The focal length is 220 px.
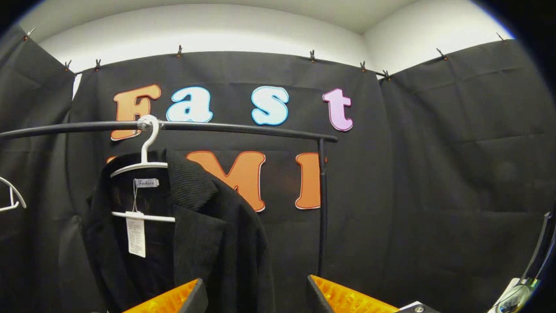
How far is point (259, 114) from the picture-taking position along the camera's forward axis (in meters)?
1.088

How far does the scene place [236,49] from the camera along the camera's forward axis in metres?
1.174

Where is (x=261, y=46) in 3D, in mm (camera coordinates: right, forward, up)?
(-84, 1228, 852)

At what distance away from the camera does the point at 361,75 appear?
134.2 centimetres

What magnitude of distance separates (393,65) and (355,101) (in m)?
0.748

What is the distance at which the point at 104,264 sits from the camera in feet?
0.791

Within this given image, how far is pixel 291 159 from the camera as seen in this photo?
3.604ft

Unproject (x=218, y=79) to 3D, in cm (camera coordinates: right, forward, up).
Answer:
(-31.9, 108.4, 51.0)

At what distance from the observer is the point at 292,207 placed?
106.9cm

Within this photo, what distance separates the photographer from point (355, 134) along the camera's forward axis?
1214 millimetres

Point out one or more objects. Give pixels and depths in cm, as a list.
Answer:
- jacket [198, 256]: 22.7 cm

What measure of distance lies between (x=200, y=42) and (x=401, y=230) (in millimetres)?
1919

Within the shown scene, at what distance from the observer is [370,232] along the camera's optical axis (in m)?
1.154

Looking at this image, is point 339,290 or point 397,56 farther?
point 397,56

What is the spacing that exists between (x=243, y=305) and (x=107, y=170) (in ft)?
1.201

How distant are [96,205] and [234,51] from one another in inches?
48.36

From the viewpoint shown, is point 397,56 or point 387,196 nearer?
point 387,196

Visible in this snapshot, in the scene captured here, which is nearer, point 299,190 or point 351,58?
point 299,190
